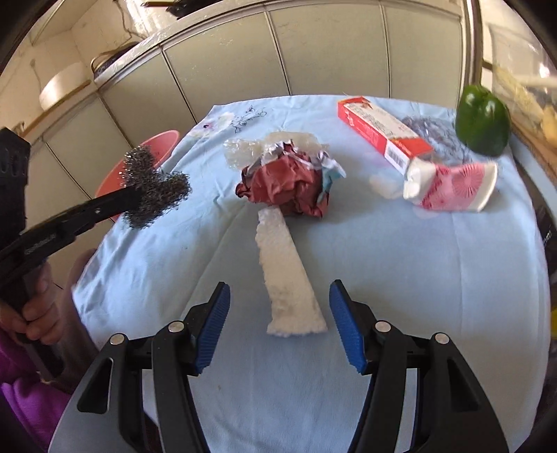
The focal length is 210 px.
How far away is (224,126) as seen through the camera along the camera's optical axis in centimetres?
32.2

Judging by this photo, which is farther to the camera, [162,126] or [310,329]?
[162,126]

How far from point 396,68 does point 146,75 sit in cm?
96.3

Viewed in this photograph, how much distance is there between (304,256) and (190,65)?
2.676 feet

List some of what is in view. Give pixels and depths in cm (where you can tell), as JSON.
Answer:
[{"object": "red box", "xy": [383, 132], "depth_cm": 18.7}, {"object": "green pepper", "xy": [481, 119]}, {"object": "crushed pink paper cup", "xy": [452, 188], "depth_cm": 12.5}, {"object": "white foam strip", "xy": [285, 271], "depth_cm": 13.8}]

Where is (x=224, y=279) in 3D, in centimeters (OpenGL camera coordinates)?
(-4.3, -3.9, -16.0)

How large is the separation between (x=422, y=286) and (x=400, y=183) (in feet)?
0.332

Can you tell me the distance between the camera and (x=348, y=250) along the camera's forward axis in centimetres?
15.3

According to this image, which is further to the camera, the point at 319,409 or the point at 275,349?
the point at 275,349

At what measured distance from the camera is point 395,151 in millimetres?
177

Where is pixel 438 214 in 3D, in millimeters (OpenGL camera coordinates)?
(138, 13, -147)

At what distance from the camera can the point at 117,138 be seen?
0.722 metres

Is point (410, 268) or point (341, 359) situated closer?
point (341, 359)

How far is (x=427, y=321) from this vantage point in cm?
10.5

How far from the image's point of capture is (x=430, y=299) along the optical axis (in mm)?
113

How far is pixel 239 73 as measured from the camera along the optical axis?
24.17 inches

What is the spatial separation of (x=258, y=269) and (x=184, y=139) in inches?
11.13

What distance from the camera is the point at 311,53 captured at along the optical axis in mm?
547
